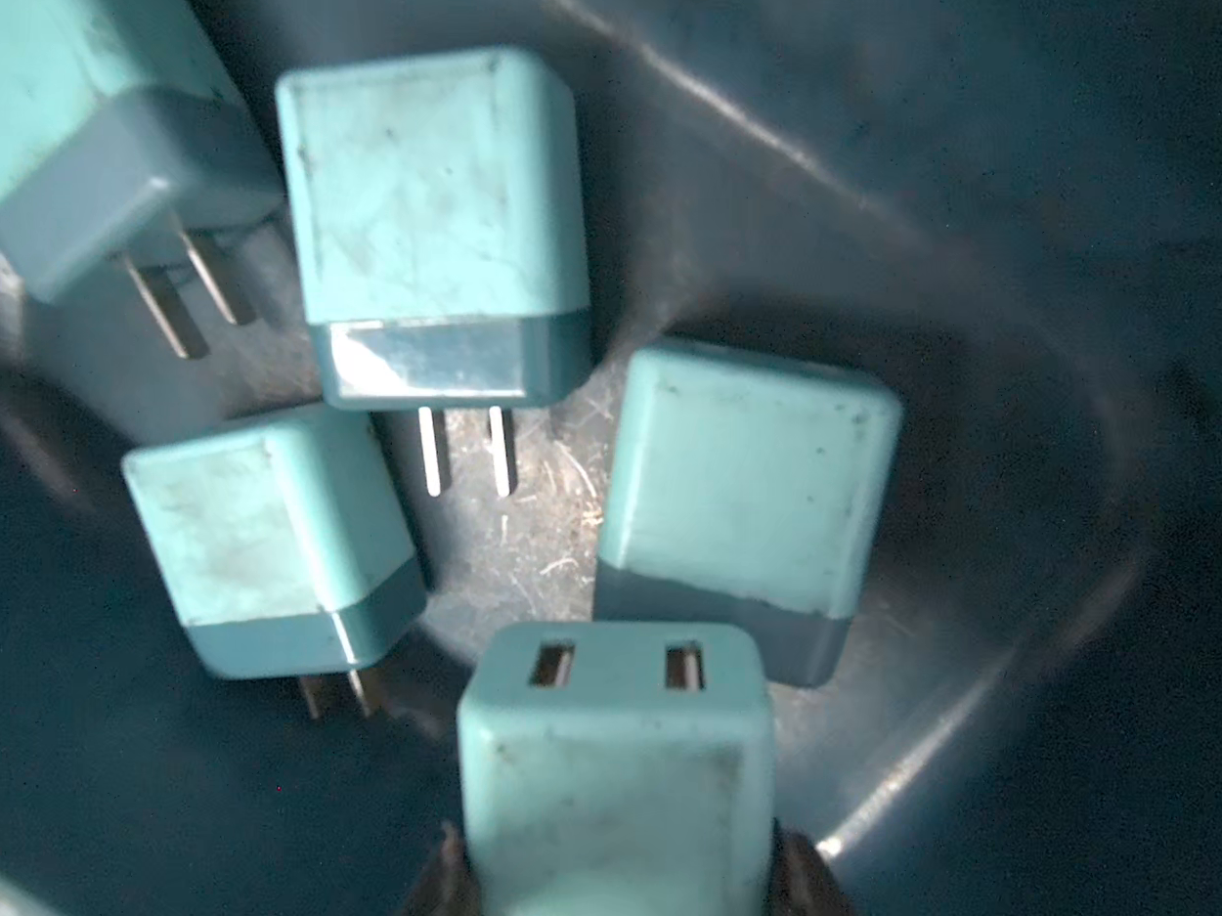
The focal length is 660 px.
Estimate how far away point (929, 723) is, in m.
0.14
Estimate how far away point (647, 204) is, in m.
0.12
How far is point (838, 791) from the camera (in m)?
0.15
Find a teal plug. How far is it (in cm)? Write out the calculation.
Pixel: (752, 460)
Edge pixels: (612, 478), (872, 539)
Apparent size = √((872 - 612)² + (539 - 478)²) = 267 px
True size ≈ 3.9 cm
Depth = focal length × true size / apparent size = 660 × 3.9 / 267 = 9.6 cm
